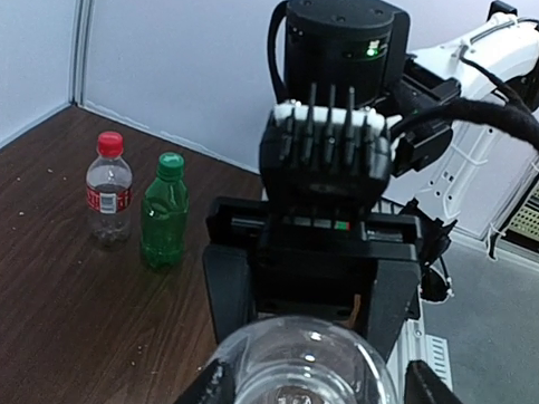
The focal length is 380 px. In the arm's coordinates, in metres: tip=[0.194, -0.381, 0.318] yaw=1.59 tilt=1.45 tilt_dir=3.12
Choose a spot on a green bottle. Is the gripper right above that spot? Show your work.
Green bottle: at (165, 201)
Spot straight below the gripper: (309, 392)
Gap right in the image ≈ -0.127 m
Gap up in the image ≈ 0.289 m
Image right, in the arm's axes = (cos(yaw), sin(yaw)) = (cos(1.59), sin(1.59)) = (-0.019, 1.000)
Image up, in the arm's axes = (-sin(yaw), cos(yaw)) = (-1.000, -0.019)
Move = gap right · image right + gap up · image up = -0.127 · (-0.019, 1.000) + 0.289 · (-1.000, -0.019) = (-0.287, -0.132) m
New position = tip + move = (0.194, -0.381) + (-0.287, -0.132) = (-0.093, -0.513) m
Distance to move = √((-0.287)² + (-0.132)²) = 0.316 m
Lined up (within 0.02 m)? 0.316 ≥ 0.02, so no
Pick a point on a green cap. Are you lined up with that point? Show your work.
Green cap: at (170, 167)
Spot straight below the gripper: (309, 392)
Gap right in the image ≈ -0.127 m
Gap up in the image ≈ 0.292 m
Image right, in the arm's axes = (cos(yaw), sin(yaw)) = (cos(1.59), sin(1.59)) = (-0.019, 1.000)
Image up, in the arm's axes = (-sin(yaw), cos(yaw)) = (-1.000, -0.019)
Move = gap right · image right + gap up · image up = -0.127 · (-0.019, 1.000) + 0.292 · (-1.000, -0.019) = (-0.290, -0.133) m
New position = tip + move = (0.194, -0.381) + (-0.290, -0.133) = (-0.096, -0.514) m
Distance to move = √((-0.290)² + (-0.133)²) = 0.319 m
Lined up (within 0.02 m)? 0.319 ≥ 0.02, so no
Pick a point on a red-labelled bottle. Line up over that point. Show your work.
Red-labelled bottle: at (108, 179)
Spot straight below the gripper: (309, 392)
Gap right in the image ≈ -0.208 m
Gap up in the image ≈ 0.298 m
Image right, in the arm's axes = (cos(yaw), sin(yaw)) = (cos(1.59), sin(1.59)) = (-0.019, 1.000)
Image up, in the arm's axes = (-sin(yaw), cos(yaw)) = (-1.000, -0.019)
Move = gap right · image right + gap up · image up = -0.208 · (-0.019, 1.000) + 0.298 · (-1.000, -0.019) = (-0.294, -0.214) m
New position = tip + move = (0.194, -0.381) + (-0.294, -0.214) = (-0.100, -0.595) m
Distance to move = √((-0.294)² + (-0.214)²) = 0.364 m
Lined up already (within 0.02 m)? 0.364 ≥ 0.02, so no
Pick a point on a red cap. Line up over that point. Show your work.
Red cap: at (111, 145)
Spot straight below the gripper: (309, 392)
Gap right in the image ≈ -0.207 m
Gap up in the image ≈ 0.301 m
Image right, in the arm's axes = (cos(yaw), sin(yaw)) = (cos(1.59), sin(1.59)) = (-0.019, 1.000)
Image up, in the arm's axes = (-sin(yaw), cos(yaw)) = (-1.000, -0.019)
Move = gap right · image right + gap up · image up = -0.207 · (-0.019, 1.000) + 0.301 · (-1.000, -0.019) = (-0.297, -0.213) m
New position = tip + move = (0.194, -0.381) + (-0.297, -0.213) = (-0.103, -0.594) m
Distance to move = √((-0.297)² + (-0.213)²) = 0.365 m
Lined up already (within 0.02 m)? 0.365 ≥ 0.02, so no
